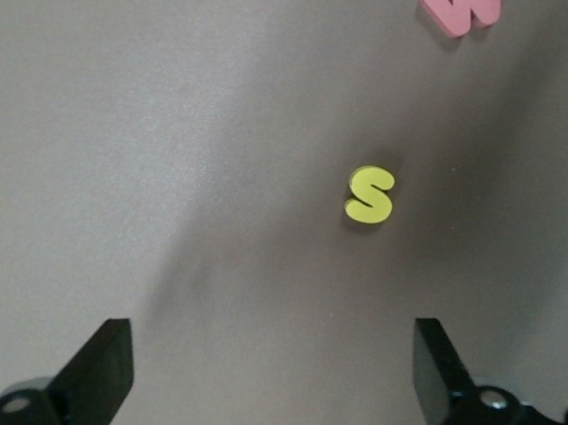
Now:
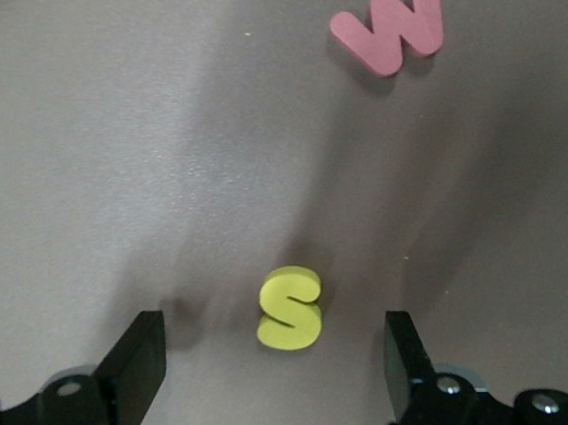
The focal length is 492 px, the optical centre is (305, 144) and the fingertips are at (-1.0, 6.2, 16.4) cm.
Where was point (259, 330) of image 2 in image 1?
[348, 207]
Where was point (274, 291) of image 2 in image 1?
[362, 180]
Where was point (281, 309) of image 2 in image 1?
[365, 193]
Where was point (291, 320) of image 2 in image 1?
[371, 202]
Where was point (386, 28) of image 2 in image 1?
[462, 2]
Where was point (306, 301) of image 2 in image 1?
[384, 189]
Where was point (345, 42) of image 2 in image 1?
[432, 8]
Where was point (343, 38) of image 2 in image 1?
[431, 5]
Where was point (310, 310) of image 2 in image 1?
[385, 195]
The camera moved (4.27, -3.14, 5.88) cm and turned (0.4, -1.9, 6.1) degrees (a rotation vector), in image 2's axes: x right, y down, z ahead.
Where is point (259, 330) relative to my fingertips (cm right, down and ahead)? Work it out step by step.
Same point in image 1: (348, 207)
Lens distortion: small
Without the rotation = (348, 207) rotated by (-0.4, 1.9, -6.1) degrees = (371, 205)
Shift in y = 205 - 330 = -125 px
Pixels from centre = 205 - 144 = 61 px
Depth = (focal length * move down - pixels from centre * move ahead) / shift = (492 * (-3.14) - 61 * 5.88) / (-125) = (-1544.88 - 358.68) / (-125) = -1903.56 / (-125) = 15.2 cm
Right of the camera = (x - centre x) * depth / focal length = (259 - 305) * 15.2 / 492 = -1.4 cm
Down from the camera = (y - centre y) * depth / focal length = (330 - 144) * 15.2 / 492 = 5.7 cm
From the fingertips = (right, down, depth) - fingertips = (-1.4, 5.7, 15.2) - (-1.0, 6.2, 16.4) = (-0.4, -0.5, -1.2) cm
Would closing now pinch that exact spot? yes
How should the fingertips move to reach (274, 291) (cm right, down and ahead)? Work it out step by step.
Same point in image 1: (362, 180)
Lens distortion: small
Without the rotation = (362, 180) rotated by (-0.4, 1.9, -6.1) degrees = (382, 176)
Shift in y = 176 - 291 = -115 px
Pixels from centre = 176 - 144 = 32 px
Depth = (focal length * move down - pixels from centre * move ahead) / shift = (492 * (-3.14) - 32 * 5.88) / (-115) = (-1544.88 - 188.16) / (-115) = -1733.04 / (-115) = 15.1 cm
Right of the camera = (x - centre x) * depth / focal length = (274 - 305) * 15.1 / 492 = -1.0 cm
Down from the camera = (y - centre y) * depth / focal length = (291 - 144) * 15.1 / 492 = 4.5 cm
From the fingertips = (right, down, depth) - fingertips = (-1.0, 4.5, 15.1) - (-1.0, 6.2, 16.4) = (0.0, -1.7, -1.3) cm
Would closing now pinch that exact spot? no
